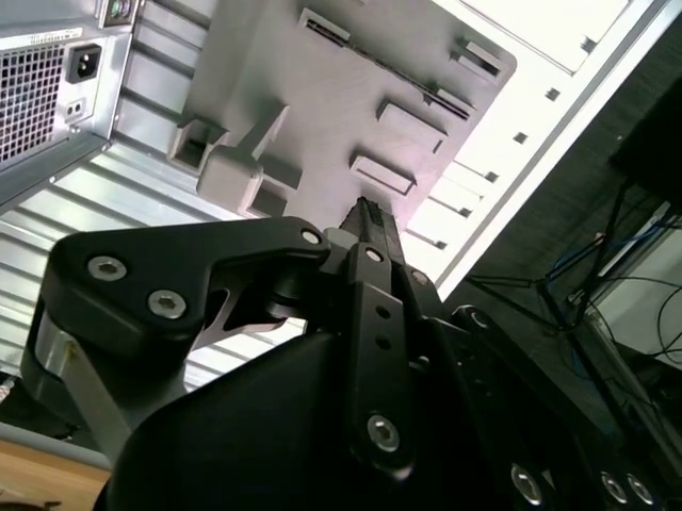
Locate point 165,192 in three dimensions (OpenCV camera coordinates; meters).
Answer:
(-0.161, -0.056, 0.390)

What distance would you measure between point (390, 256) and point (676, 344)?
1.667m

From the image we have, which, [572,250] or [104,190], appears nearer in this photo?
[104,190]

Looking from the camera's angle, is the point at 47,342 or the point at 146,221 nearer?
the point at 47,342

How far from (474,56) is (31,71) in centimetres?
28.8

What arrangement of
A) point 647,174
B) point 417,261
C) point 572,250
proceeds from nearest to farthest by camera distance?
point 417,261, point 647,174, point 572,250

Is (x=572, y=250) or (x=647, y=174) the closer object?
(x=647, y=174)

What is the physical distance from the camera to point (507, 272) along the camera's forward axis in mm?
1366

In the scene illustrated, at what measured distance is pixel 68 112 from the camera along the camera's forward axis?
0.307m

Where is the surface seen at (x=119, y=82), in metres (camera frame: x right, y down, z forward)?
(-0.175, -0.135, 0.332)

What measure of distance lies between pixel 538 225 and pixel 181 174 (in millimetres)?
1165

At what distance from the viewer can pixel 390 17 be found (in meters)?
0.303

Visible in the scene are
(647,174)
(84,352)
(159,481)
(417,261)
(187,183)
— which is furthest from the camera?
(647,174)

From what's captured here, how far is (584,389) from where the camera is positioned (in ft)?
5.395

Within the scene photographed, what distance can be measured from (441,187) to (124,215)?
0.988 ft

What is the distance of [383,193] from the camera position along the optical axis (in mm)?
376

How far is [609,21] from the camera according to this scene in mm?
305

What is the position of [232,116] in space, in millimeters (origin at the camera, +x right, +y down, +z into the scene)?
(-88, -112, 347)

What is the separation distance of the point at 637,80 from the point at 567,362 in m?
0.996

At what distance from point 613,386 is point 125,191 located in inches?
50.40

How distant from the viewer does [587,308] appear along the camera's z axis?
3.777ft

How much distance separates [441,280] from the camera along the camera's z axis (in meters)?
0.432

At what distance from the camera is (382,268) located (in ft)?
0.397
